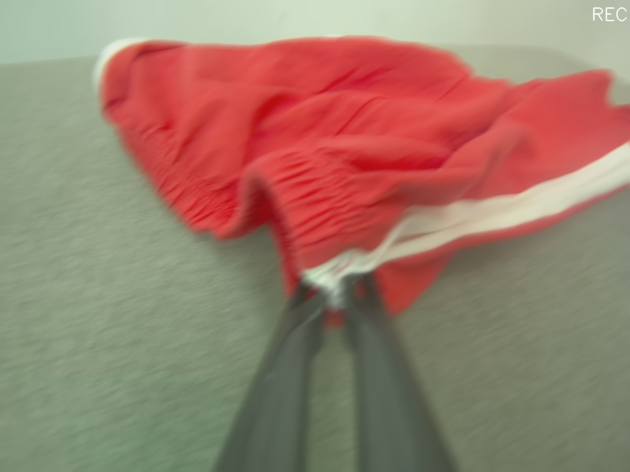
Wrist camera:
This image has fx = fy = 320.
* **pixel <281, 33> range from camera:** 54.2 cm
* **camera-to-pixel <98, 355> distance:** 11.9 cm
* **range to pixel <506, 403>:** 12.4 cm
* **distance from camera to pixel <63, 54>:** 45.8 cm
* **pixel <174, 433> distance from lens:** 10.7 cm
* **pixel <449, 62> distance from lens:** 23.8 cm
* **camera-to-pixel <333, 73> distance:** 21.5 cm
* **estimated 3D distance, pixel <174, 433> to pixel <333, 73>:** 21.5 cm
